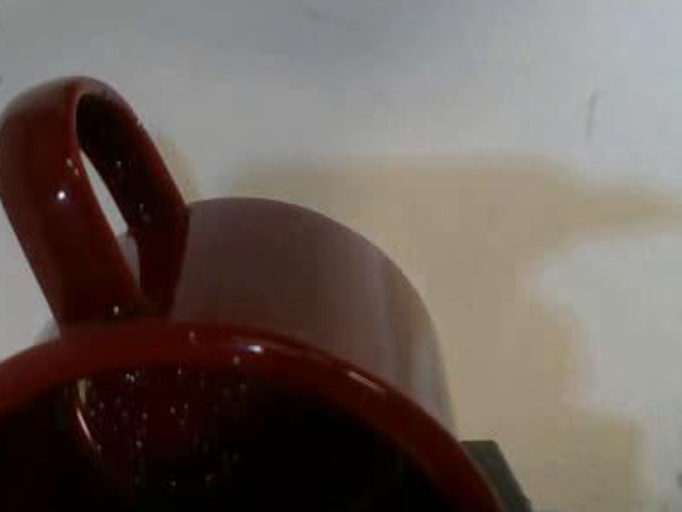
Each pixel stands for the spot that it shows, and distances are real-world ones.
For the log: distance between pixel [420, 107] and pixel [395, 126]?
9 mm
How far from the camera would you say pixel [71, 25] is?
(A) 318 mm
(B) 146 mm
A
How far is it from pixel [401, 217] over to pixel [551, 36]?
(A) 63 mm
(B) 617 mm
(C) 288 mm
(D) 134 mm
A
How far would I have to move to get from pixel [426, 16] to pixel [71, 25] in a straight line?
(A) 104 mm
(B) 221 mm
A
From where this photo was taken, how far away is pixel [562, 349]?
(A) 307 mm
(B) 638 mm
A
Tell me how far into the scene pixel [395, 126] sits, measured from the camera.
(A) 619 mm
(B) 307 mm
B
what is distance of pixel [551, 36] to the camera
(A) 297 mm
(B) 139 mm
A
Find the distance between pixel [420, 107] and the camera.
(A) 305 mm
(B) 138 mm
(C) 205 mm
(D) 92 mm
A
